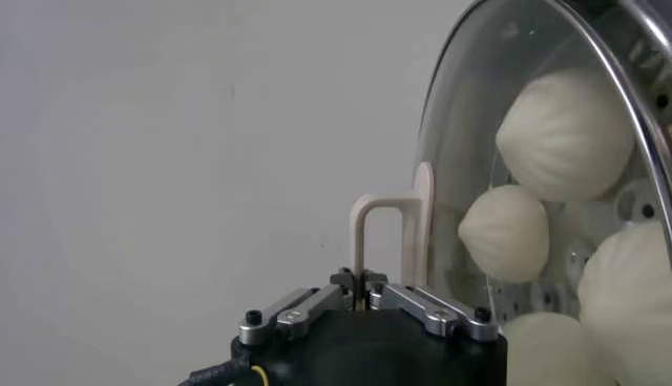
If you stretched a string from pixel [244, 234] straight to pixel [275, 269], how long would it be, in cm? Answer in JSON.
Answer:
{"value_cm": 7.0}
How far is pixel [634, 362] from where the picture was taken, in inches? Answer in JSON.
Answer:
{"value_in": 4.8}
